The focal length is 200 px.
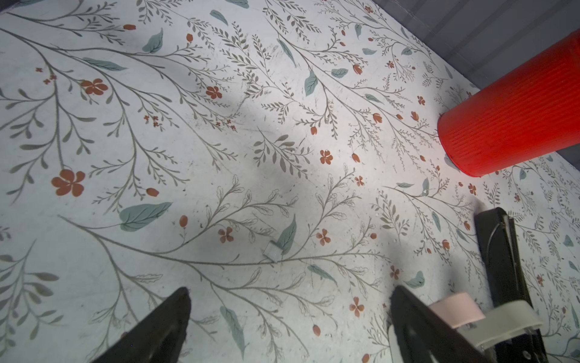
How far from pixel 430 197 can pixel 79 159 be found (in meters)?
0.348

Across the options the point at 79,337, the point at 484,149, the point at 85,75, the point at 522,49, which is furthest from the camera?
the point at 522,49

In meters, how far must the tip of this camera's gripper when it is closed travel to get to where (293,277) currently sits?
0.080

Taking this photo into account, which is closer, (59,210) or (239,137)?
(59,210)

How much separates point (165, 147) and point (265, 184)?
88mm

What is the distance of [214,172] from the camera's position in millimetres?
175

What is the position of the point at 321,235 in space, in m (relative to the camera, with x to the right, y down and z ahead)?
(0.029, 0.047, 0.191)

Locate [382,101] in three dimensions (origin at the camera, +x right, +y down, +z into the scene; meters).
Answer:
(0.129, -0.105, 0.284)

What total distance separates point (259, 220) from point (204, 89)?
0.129 m

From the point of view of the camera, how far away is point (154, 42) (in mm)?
193

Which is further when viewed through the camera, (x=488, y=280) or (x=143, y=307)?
(x=488, y=280)

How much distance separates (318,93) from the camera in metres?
0.247

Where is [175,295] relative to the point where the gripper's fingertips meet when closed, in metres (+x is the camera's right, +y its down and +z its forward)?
(-0.047, -0.007, -0.009)

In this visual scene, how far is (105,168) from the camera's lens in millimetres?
149

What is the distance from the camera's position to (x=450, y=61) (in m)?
0.424

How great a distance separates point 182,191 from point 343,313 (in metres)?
0.165

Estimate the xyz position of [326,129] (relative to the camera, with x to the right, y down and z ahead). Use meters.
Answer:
(0.042, -0.056, 0.233)

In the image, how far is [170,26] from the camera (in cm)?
20.5

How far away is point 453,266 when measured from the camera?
0.235 metres

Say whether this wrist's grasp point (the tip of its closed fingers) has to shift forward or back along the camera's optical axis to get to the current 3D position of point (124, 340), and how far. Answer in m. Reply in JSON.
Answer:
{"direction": "back", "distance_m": 0.030}

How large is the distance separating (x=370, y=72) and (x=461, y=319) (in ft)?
0.930

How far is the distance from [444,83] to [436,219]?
25.4cm

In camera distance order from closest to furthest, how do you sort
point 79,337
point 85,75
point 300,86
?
point 79,337, point 85,75, point 300,86

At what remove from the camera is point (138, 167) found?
0.156m

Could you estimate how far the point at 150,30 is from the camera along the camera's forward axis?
196mm

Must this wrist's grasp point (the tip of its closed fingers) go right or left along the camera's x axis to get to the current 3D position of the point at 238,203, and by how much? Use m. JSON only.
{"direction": "left", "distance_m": 0.044}

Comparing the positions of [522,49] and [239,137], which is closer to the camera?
[239,137]
